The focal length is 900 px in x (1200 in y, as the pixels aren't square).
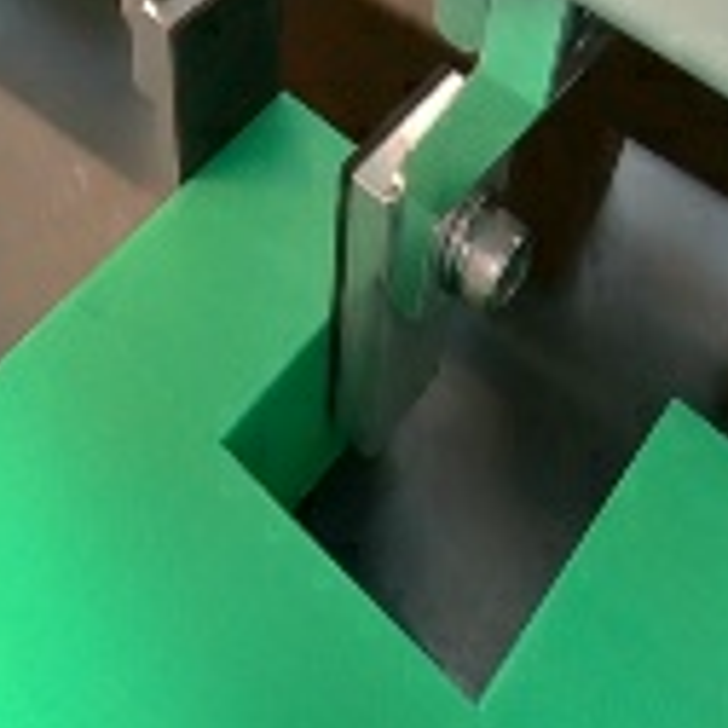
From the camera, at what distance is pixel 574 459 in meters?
0.166

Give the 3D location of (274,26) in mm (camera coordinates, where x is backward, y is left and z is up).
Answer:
(-148, 15, 40)

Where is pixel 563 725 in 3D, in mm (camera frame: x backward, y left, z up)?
(-104, -23, -31)

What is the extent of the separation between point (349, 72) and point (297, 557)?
95 mm

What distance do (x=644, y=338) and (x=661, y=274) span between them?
0.54 inches

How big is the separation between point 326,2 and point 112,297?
0.070 meters

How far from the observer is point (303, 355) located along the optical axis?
0.131 metres

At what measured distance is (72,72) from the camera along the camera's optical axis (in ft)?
0.663

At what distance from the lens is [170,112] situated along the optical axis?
13.8cm

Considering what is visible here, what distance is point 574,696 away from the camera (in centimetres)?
10.6

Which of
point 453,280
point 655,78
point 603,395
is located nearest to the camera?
point 453,280

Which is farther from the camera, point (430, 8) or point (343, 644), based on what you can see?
point (430, 8)

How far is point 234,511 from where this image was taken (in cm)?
11.5

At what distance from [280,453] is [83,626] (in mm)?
41

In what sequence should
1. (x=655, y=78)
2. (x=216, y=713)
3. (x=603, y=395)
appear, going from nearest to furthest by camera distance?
1. (x=216, y=713)
2. (x=655, y=78)
3. (x=603, y=395)

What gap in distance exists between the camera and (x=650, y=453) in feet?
0.407

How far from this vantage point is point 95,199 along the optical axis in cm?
18.5

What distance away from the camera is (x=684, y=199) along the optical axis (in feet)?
0.657

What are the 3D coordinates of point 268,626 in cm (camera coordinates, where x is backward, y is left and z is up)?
(-10.7, 1.2, -2.4)

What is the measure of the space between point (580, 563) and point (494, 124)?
4.2cm

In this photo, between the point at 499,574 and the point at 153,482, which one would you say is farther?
the point at 499,574

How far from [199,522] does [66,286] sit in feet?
0.246

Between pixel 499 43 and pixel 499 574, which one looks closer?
pixel 499 43
